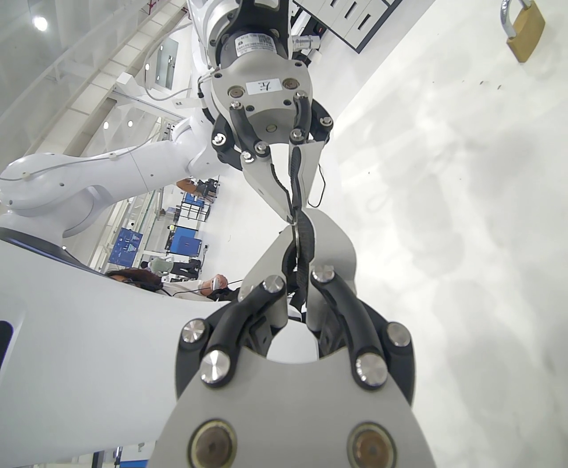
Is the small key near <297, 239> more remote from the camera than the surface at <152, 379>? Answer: No
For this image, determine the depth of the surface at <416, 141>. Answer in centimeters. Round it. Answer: 28 cm
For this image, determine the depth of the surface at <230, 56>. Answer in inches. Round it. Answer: 6 in
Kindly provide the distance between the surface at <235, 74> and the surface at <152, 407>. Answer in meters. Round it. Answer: 0.40 m
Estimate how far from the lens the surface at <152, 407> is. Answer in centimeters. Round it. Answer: 26 cm
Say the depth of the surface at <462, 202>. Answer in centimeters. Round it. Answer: 21 cm
